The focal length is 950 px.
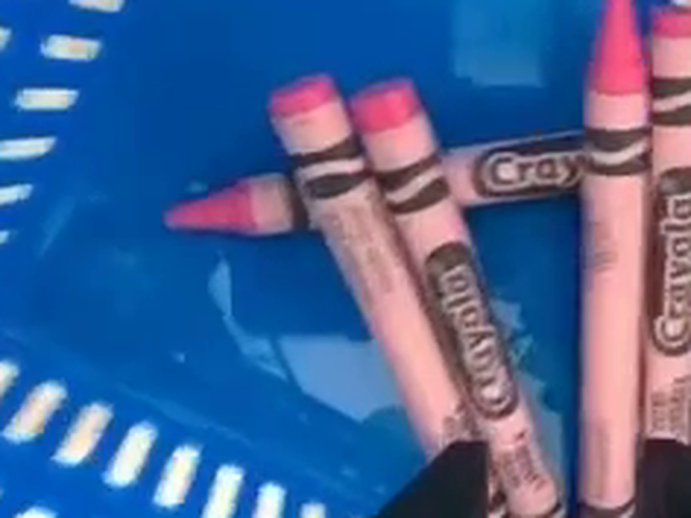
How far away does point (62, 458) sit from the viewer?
129mm

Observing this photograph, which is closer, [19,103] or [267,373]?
[19,103]

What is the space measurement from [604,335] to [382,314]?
0.031 m

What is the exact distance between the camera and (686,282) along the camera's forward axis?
0.416 ft

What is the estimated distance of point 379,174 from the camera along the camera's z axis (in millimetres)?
123

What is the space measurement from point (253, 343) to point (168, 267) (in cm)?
1.6

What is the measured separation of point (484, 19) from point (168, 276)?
0.057 metres

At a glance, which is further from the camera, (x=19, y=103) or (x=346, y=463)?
(x=346, y=463)

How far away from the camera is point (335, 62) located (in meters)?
0.131

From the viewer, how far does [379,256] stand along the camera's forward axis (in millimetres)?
124

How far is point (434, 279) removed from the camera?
0.125 m

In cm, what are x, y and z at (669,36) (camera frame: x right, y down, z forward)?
(4.1, -2.8, 11.6)

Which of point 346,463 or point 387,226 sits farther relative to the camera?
point 346,463

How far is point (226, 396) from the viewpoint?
0.143 metres

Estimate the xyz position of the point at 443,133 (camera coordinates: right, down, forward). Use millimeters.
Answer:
(14, -18, 134)

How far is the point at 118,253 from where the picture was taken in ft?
0.450

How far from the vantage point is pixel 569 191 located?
0.426 feet

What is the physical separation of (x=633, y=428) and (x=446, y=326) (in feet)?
0.106

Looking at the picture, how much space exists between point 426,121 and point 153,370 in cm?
5.4

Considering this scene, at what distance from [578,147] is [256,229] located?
0.045m

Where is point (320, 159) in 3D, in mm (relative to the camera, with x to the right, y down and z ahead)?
(-3, -12, 120)
